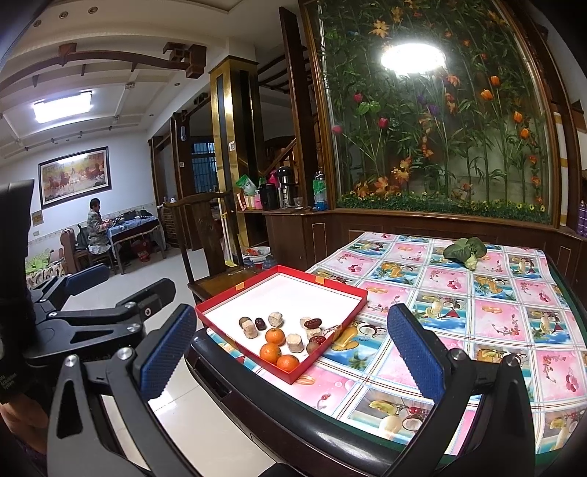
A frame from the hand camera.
Prompt: Give me the direct distance from the point at column 253, row 298 to the point at column 479, row 259. Give it in meters.
Response: 0.696

Prompt: What's the 3D distance the point at column 273, row 331 to the point at column 170, row 93 (meters)?
Response: 4.152

Prompt: What distance is there between the point at column 126, row 310 and the point at column 141, row 133 (meters)?
Response: 5.700

